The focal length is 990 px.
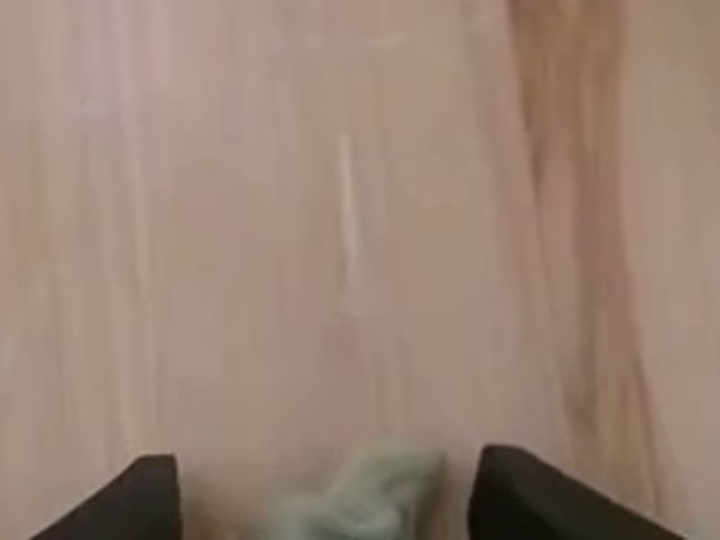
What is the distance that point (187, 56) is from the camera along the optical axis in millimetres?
118

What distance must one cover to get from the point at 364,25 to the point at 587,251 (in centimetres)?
3.7

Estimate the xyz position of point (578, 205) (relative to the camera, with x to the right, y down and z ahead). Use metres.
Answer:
(0.023, -0.007, 0.113)

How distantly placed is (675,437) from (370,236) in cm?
3.8

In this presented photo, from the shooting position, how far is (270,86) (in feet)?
0.382

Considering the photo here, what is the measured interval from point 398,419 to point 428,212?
2.3cm

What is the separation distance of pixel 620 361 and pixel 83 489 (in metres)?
0.058

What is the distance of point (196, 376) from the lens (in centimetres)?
10.6

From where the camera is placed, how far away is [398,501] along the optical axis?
0.100 m

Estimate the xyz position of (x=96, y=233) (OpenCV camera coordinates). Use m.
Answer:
(-0.030, -0.004, 0.111)

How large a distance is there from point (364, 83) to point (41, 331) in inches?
1.83

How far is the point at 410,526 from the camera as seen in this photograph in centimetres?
10.1

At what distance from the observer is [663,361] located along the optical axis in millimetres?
108

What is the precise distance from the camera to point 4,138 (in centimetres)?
11.4

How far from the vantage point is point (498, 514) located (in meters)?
0.096

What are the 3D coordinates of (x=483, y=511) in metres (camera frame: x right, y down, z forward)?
(0.012, 0.024, 0.099)

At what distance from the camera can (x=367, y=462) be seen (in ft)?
0.335

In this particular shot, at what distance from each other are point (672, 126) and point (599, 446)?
0.037 metres
